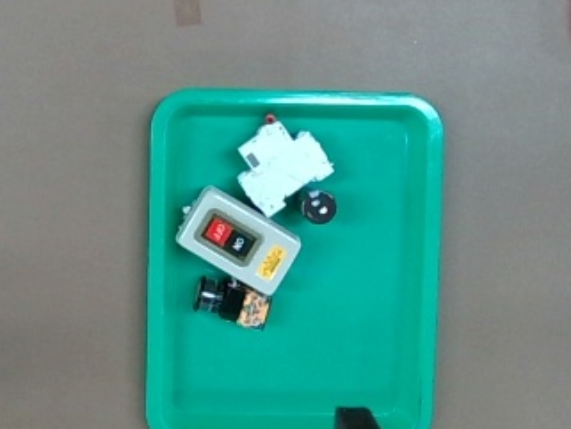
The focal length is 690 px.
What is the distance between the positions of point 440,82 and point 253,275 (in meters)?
0.253

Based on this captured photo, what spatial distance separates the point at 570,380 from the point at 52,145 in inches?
21.44

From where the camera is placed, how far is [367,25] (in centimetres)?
64.9

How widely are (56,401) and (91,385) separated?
3.8 centimetres

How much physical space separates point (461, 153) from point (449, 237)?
8.0 centimetres

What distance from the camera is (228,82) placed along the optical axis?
2.083 ft

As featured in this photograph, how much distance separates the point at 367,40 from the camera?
0.651 m

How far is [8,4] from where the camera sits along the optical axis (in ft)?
1.946

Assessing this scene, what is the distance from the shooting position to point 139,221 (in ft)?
2.091

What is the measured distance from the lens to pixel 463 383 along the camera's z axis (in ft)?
2.321

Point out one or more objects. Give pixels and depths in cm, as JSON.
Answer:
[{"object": "green tray", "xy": [386, 264], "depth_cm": 67.7}]

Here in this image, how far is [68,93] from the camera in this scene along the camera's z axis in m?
0.612

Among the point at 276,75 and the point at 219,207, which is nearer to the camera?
the point at 219,207

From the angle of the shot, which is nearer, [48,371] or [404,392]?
[48,371]

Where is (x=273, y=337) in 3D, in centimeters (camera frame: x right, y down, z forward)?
(-1.4, 11.5, 66.9)

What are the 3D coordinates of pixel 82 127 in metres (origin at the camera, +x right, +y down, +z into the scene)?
(-0.188, -0.081, 0.618)

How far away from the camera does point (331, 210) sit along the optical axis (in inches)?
24.29

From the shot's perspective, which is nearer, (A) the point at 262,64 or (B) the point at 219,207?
(B) the point at 219,207
